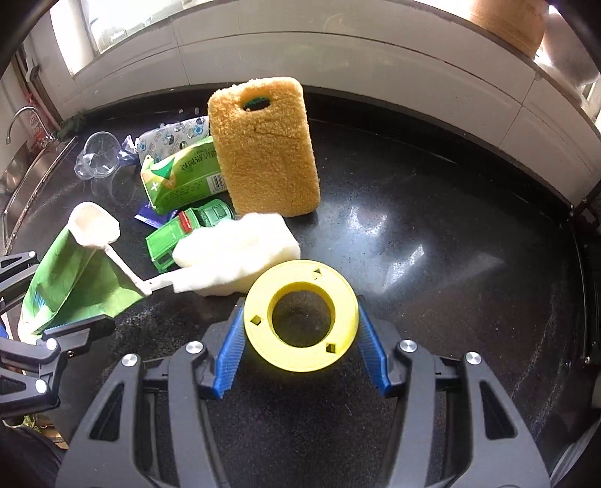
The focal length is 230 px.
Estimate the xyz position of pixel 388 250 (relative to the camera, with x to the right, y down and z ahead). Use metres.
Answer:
(0.068, 0.003, 0.173)

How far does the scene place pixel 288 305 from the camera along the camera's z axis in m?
0.155

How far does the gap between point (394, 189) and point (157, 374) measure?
222 mm

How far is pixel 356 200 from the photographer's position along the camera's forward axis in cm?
19.5

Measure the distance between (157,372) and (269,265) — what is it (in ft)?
0.257

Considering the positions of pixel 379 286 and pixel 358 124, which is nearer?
pixel 379 286

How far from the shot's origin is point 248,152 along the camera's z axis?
13.7 centimetres

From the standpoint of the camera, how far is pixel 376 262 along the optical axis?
0.553ft

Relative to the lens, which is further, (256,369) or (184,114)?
(184,114)

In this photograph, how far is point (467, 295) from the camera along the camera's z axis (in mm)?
153

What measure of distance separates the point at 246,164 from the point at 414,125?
19.3cm

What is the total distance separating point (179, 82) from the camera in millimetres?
256

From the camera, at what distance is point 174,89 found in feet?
0.861

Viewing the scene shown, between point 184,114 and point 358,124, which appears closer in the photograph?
point 358,124

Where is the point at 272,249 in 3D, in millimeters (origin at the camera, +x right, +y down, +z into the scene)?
(-15, 2, 120)

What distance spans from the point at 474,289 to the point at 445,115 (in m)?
0.188

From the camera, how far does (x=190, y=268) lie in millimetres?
123

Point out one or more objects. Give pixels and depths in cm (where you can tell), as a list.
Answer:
- yellow ring (300, 324)
- clear plastic cup (95, 155)
- green carton (180, 180): 16.8 cm
- purple sachet (148, 217): 18.9 cm
- blister pack (173, 135): 20.1 cm
- table (431, 262): 16.7 cm
